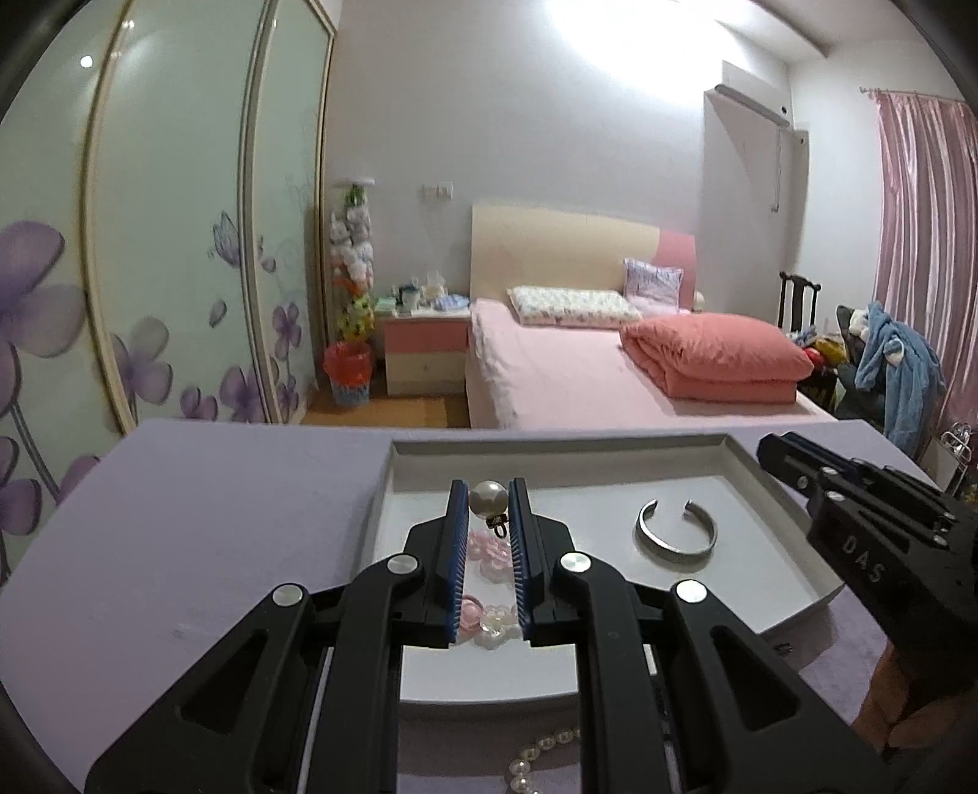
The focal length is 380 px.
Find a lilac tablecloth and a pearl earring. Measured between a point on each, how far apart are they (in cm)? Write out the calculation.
Lilac tablecloth: pixel (214, 520), depth ≈ 23.0 cm
Pearl earring: pixel (488, 496), depth ≈ 12.8 cm
Difference across the image ≈ 22.6 cm
Depth difference = 23.0 - 12.8 = 10.2 cm
Total distance = √(difference across the image² + depth difference²) = √(22.6² + 10.2²) = 24.8 cm
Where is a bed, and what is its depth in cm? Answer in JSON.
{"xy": [587, 378], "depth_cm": 126.6}
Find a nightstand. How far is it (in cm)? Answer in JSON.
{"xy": [425, 353], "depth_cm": 192.3}
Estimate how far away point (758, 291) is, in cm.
228.6
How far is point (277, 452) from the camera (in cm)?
31.9
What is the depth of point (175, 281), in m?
0.740
